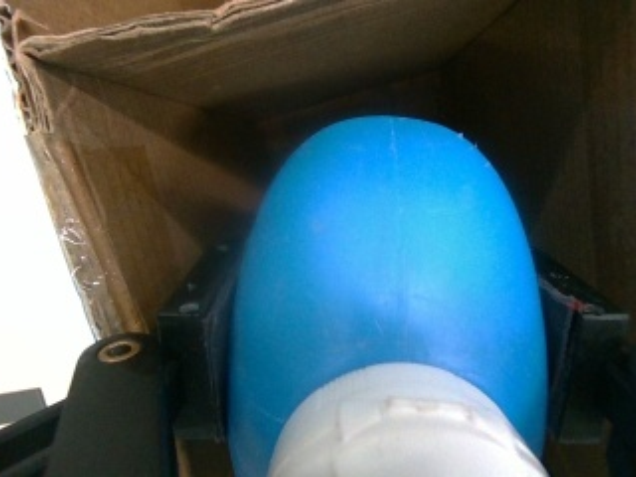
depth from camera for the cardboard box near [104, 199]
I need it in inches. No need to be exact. around 3 inches
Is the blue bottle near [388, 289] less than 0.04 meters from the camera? no
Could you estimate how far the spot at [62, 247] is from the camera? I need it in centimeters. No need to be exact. around 7 centimeters
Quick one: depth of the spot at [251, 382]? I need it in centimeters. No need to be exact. around 7 centimeters
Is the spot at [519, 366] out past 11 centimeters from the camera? no
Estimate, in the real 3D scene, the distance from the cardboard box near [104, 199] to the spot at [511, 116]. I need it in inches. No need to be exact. around 4 inches
